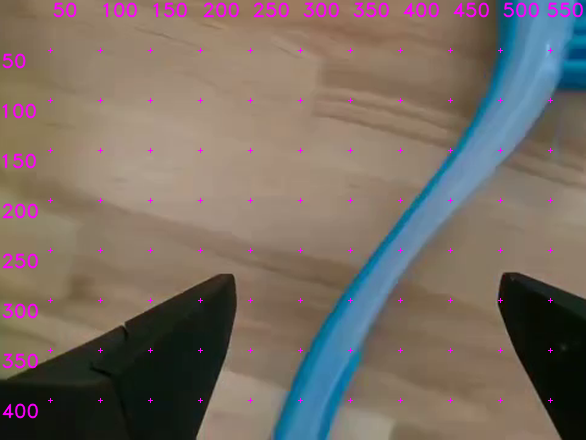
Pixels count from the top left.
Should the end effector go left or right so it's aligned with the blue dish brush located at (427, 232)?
Right.
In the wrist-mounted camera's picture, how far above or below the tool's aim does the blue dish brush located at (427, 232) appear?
Up by 0.5 centimetres.
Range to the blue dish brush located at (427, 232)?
13.2 centimetres.
